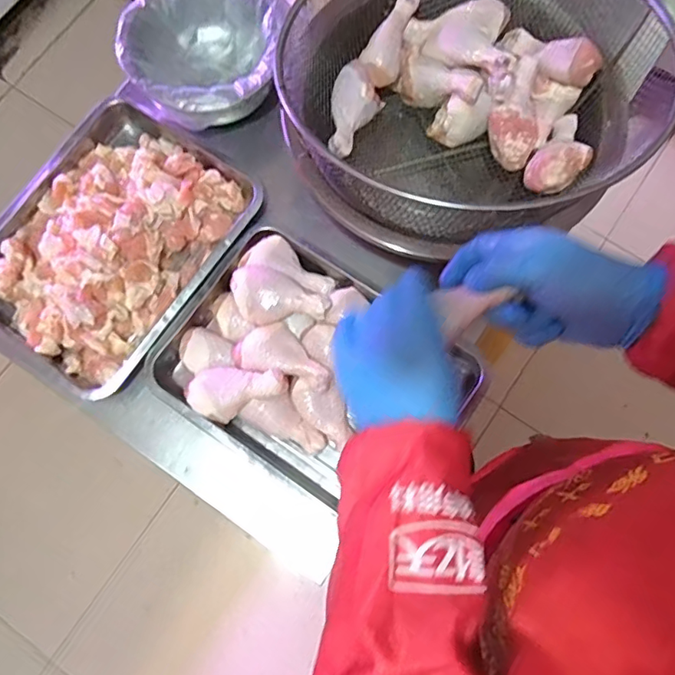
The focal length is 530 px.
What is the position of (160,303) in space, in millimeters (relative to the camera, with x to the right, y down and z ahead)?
(-218, -41, 651)

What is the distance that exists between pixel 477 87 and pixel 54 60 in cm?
163.7

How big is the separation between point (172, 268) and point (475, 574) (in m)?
0.51

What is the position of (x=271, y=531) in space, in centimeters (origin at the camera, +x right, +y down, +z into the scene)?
(-7.6, 22.4, 60.1)

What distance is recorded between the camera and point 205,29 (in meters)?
0.75

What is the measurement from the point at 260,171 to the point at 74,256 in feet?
0.86

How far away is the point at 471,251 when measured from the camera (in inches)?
17.11

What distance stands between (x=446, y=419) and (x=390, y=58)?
0.46 meters

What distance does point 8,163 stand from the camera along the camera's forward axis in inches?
68.67

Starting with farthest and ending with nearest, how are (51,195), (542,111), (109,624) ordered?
(109,624), (51,195), (542,111)

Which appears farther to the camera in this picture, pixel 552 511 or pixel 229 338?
pixel 229 338

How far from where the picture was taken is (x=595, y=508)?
33.3cm

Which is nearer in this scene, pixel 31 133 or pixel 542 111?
pixel 542 111

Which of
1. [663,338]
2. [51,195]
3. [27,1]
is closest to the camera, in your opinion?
[663,338]

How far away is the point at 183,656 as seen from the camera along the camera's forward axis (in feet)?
4.26

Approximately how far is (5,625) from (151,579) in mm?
368

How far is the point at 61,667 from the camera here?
124.3 centimetres

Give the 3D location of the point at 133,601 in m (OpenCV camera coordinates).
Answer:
(-0.524, 0.678, 1.318)

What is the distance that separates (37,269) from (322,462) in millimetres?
424

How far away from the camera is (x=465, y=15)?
0.65 m

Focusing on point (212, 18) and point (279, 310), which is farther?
point (212, 18)

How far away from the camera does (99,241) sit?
63.0cm

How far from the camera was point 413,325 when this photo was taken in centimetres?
40.1
